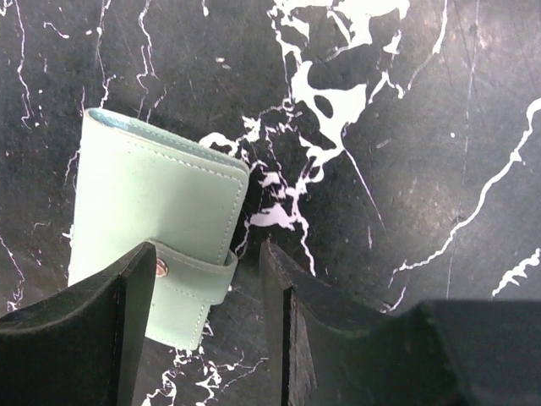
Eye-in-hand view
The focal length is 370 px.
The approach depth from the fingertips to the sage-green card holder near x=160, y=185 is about 1.9 cm.
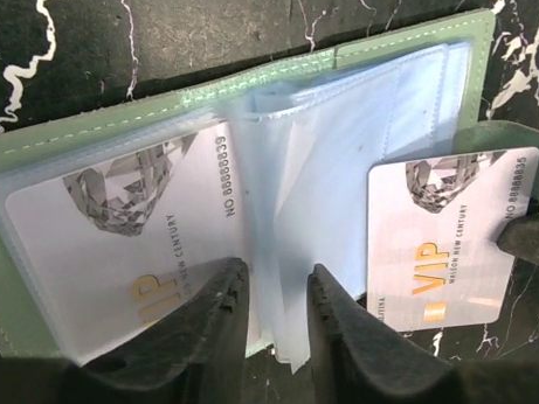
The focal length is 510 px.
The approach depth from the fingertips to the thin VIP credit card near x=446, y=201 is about 2.5 cm.
